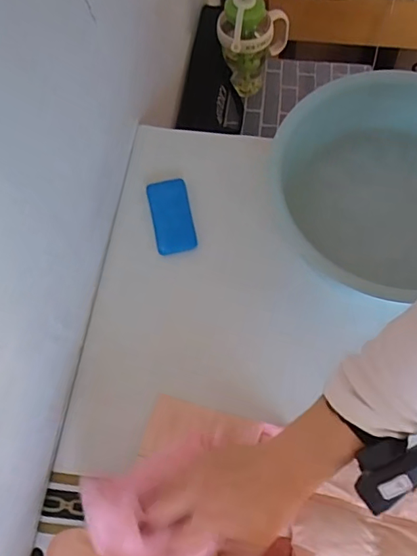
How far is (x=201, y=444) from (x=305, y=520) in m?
0.122

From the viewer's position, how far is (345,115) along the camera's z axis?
57.5cm

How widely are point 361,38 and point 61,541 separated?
129.5 centimetres

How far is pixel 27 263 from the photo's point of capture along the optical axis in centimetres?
63.6

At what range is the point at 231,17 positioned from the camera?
2.857ft

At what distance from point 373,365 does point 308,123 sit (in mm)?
332

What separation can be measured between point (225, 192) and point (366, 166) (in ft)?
0.617

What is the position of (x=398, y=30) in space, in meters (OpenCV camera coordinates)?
(0.494, -0.644, 1.205)

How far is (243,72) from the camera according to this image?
0.985 m

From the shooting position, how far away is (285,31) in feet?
3.098

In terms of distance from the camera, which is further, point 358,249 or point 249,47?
point 249,47

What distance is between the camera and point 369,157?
613mm

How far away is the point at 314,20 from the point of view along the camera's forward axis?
3.919 feet

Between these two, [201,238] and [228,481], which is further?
[201,238]

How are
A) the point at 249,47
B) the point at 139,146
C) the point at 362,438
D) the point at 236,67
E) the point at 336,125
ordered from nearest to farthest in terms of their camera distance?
1. the point at 362,438
2. the point at 336,125
3. the point at 139,146
4. the point at 249,47
5. the point at 236,67

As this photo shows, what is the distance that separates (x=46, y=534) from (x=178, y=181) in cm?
41.1

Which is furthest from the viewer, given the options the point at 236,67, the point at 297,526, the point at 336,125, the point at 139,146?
the point at 236,67

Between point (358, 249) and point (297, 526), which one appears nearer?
point (297, 526)

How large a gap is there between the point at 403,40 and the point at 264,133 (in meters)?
0.570

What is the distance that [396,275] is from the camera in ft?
1.903

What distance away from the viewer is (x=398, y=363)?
0.371m

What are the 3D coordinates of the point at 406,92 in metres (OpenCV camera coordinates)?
(0.231, -0.215, 0.540)

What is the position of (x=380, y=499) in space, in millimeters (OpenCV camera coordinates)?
(135, 172, 377)
